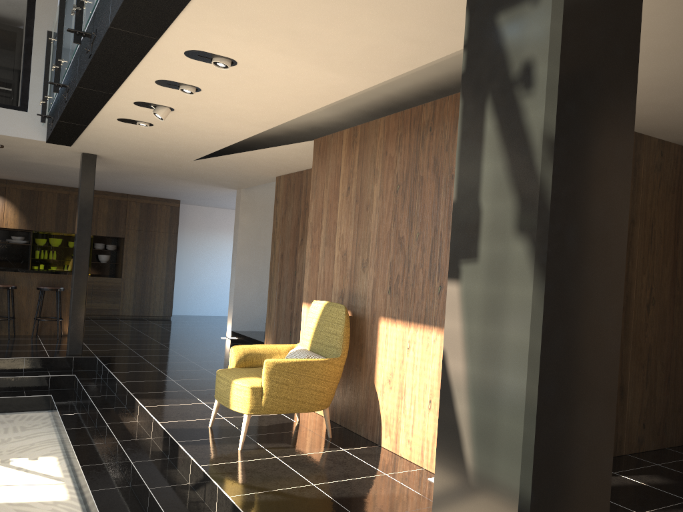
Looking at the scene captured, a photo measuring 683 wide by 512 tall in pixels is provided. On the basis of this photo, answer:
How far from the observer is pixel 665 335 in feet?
17.0

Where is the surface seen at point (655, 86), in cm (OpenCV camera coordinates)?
(200, -114, 378)

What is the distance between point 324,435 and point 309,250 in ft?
6.23

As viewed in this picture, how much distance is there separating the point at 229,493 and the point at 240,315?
7.17m

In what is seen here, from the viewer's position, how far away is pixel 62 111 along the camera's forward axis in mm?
5584

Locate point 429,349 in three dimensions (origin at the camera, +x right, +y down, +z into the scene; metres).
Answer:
(0.63, 0.62, 4.28)

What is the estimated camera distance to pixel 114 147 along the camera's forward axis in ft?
24.0

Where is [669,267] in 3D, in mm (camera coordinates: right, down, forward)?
(2879, 31, 5193)

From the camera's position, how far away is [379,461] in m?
4.35

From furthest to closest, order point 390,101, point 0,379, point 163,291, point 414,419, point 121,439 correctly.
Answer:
point 163,291
point 0,379
point 390,101
point 121,439
point 414,419

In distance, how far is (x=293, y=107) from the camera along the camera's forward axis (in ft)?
16.0

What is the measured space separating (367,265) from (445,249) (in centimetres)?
99

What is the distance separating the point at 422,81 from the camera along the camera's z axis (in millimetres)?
4961

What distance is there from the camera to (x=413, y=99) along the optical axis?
551cm

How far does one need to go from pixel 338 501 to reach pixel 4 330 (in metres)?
7.70

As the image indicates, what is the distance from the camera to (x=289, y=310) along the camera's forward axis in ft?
26.6

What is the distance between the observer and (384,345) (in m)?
4.75

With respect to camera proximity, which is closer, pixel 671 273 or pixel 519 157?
pixel 519 157

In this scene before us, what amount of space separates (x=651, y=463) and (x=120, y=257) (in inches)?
444

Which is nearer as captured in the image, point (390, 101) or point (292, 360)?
point (292, 360)

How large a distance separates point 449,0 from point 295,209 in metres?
5.50

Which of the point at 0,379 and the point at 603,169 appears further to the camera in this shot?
the point at 0,379

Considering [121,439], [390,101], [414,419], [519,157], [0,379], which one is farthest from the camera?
[0,379]
